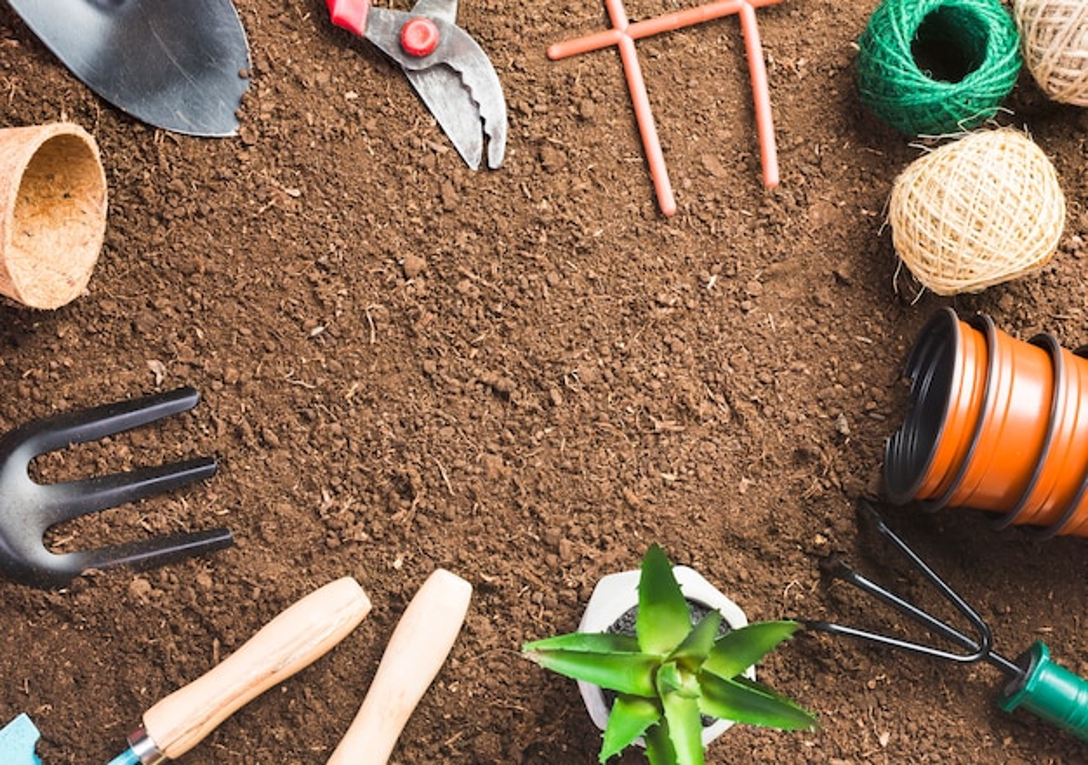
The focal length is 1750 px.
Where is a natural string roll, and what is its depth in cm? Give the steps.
Location: (977, 212)
Edges: (895, 251), (1055, 174)
Span in the image = sqrt((1055 - 895)**2 + (251 - 174)**2) = 178 px
Actual span ~ 7.5 cm
Distance from the camera = focal length * actual span / span in the image = 1750 * 7.5 / 178 = 73.7 cm
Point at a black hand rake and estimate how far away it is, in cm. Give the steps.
Location: (1021, 675)
Edges: (833, 560), (1087, 717)
Span in the image = sqrt((1087 - 833)**2 + (717 - 560)**2) = 299 px
Actual span ~ 13.0 cm
Distance from the camera = focal length * actual span / span in the image = 1750 * 13.0 / 299 = 76.1 cm
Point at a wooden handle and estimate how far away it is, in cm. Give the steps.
Location: (258, 665)
Edges: (153, 741), (362, 590)
Span in the image = sqrt((362 - 153)**2 + (741 - 590)**2) = 258 px
Actual span ~ 11.0 cm
Distance from the camera = focal length * actual span / span in the image = 1750 * 11.0 / 258 = 74.6 cm
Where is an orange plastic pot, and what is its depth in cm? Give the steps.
Location: (1008, 425)
Edges: (991, 510), (1028, 343)
Span in the image = sqrt((1028 - 991)**2 + (510 - 343)**2) = 171 px
Actual span ~ 7.1 cm
Distance from the camera = focal length * actual span / span in the image = 1750 * 7.1 / 171 = 72.7 cm
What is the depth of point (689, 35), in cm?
80.9
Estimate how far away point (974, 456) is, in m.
0.73
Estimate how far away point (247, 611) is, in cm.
78.6
